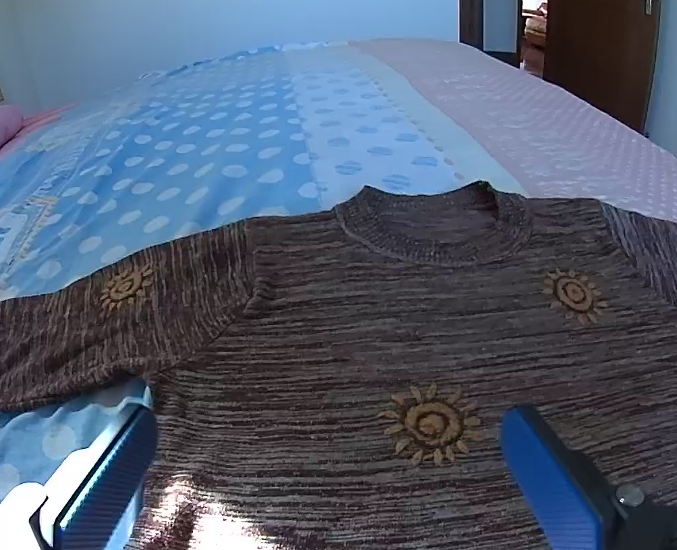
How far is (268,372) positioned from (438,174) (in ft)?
0.965

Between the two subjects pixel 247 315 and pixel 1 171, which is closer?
pixel 247 315

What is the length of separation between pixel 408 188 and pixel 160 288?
0.254m

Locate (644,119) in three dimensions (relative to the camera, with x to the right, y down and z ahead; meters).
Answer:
(1.695, -0.874, 1.705)

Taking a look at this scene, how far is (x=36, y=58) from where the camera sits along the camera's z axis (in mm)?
1602

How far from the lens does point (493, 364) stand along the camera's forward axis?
236 millimetres

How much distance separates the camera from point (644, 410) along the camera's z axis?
0.193 m

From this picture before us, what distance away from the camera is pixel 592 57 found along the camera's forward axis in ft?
6.314

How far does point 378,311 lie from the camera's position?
277mm

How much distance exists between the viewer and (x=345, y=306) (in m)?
0.282

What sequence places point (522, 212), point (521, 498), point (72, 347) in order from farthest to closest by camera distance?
point (522, 212), point (72, 347), point (521, 498)

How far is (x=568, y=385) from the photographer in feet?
0.716

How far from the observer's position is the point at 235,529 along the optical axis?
167 mm

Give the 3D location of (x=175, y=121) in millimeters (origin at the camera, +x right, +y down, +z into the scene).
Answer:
(-290, -279, 669)

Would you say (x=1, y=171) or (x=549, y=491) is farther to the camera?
(x=1, y=171)

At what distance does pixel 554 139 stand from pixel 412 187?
0.880 ft

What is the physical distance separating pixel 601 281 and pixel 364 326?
19.5cm

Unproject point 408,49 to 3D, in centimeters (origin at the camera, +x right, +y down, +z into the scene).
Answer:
(20.1, -64.0, 104.0)

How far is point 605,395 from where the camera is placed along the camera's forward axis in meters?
0.207

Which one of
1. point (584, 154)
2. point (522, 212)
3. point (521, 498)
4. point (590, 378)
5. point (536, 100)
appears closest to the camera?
point (521, 498)

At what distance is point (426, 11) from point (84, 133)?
6.455 feet

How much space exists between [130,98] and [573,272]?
42.50 inches

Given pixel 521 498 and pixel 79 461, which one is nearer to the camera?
pixel 79 461
